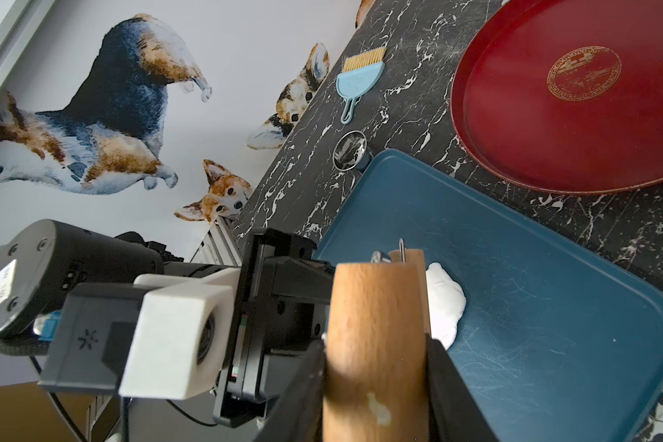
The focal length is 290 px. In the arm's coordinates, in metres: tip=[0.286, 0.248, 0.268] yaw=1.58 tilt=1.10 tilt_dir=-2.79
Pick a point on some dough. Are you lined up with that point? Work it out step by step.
Dough: pixel (444, 308)
Spot straight below the gripper: (377, 354)
Gap right in the image ≈ -0.069 m (as if seen from straight overhead; perspective puts the point's pixel right of the landing spot)
Gap up in the image ≈ 0.055 m
Image right, in the arm's axes = (cos(yaw), sin(yaw)) = (cos(1.58), sin(1.58)) = (-0.009, 1.000)
Image up, in the arm's axes = (-sin(yaw), cos(yaw)) = (-1.000, -0.009)
Move = gap right × image right + gap up × image up = -0.069 × (-0.009, 1.000) + 0.055 × (-1.000, -0.009) = (-0.054, -0.069) m
Goal = tip + move = (0.286, 0.248) + (-0.054, -0.069) = (0.232, 0.179) m
Length of the move = √((-0.054)² + (-0.069)²) = 0.088 m
Lined up (within 0.02 m)? 0.088 ≥ 0.02, so no
